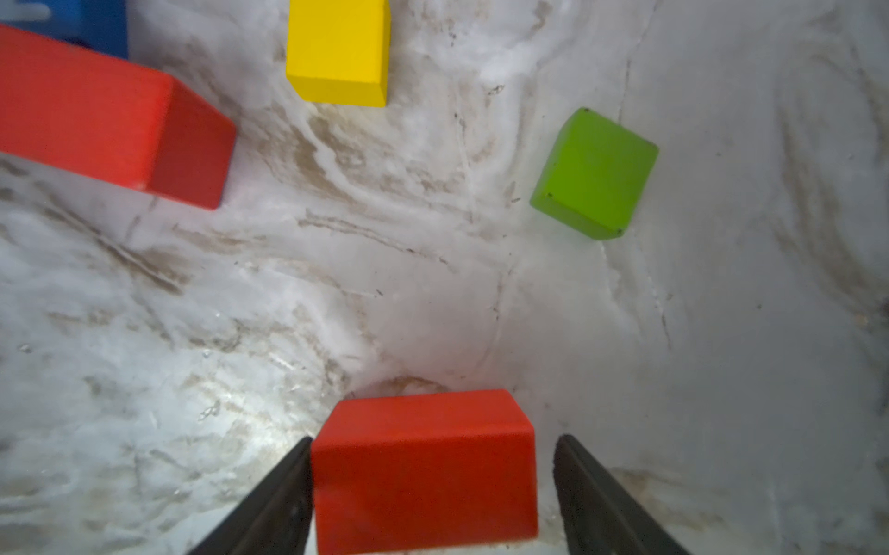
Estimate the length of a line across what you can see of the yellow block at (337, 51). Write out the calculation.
Real span ≈ 3.1 cm
Edge pixels: (287, 48), (388, 54)
Span in pixels = √((388 - 287)² + (54 - 48)²) = 101 px
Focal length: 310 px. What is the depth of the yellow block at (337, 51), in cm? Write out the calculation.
Depth = focal length × real span / span in pixels = 310 × 3.1 / 101 = 9.5 cm
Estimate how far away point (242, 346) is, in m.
0.109
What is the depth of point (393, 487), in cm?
8.1
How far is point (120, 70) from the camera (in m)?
0.080
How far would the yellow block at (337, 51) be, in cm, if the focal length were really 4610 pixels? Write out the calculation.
Depth = focal length × real span / span in pixels = 4610 × 3.1 / 101 = 141.5 cm
